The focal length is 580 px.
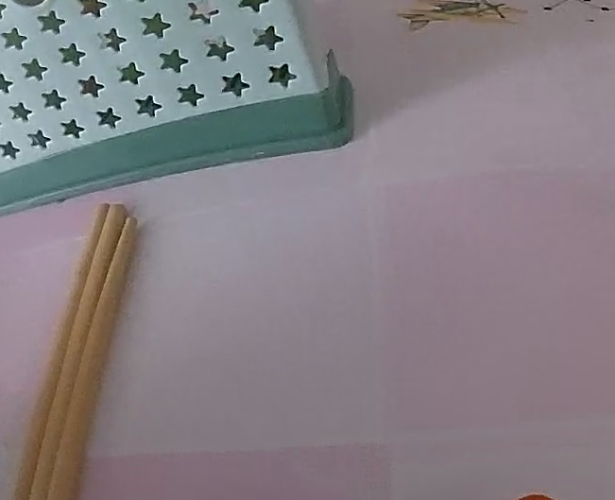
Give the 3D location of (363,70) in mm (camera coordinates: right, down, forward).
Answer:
(29, -88, 274)

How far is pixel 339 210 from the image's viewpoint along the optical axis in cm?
20.3

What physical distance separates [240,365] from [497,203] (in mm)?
100

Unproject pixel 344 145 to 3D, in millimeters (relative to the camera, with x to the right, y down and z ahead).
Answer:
(15, -42, 231)

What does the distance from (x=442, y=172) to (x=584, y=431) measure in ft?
0.35

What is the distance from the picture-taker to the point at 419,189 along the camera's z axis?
0.20 metres

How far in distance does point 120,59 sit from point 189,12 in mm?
35

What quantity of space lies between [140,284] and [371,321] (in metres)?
0.09

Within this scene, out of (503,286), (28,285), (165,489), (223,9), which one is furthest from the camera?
(28,285)

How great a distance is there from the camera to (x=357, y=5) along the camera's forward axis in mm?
339

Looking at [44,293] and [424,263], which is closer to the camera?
[424,263]

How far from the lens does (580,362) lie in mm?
140

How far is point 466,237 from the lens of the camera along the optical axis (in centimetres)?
18.1

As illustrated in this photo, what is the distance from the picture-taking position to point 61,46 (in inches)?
8.10

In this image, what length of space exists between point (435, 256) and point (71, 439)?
12.4 cm

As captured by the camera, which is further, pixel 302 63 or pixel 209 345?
pixel 302 63

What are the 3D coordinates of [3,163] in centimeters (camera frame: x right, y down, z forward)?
(-14.0, -4.7, 24.9)

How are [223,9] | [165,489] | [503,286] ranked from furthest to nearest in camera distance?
[223,9]
[503,286]
[165,489]

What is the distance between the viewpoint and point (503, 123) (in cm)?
22.0

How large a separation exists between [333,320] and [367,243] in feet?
0.11

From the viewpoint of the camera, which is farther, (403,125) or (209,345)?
(403,125)

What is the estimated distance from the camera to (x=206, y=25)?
0.20m

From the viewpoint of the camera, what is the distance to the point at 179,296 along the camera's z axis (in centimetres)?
19.1
